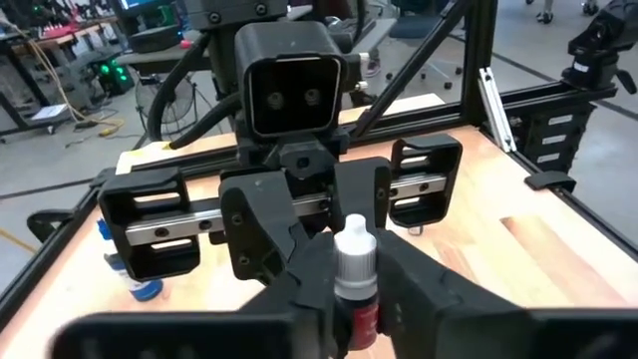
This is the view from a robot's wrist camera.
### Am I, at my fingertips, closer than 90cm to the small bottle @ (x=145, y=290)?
yes

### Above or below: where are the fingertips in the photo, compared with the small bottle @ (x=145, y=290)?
above

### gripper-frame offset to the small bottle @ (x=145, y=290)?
left 213mm, then down 186mm, then forward 206mm

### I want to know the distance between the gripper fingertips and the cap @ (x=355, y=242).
11mm

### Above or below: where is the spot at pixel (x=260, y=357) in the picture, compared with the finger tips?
below

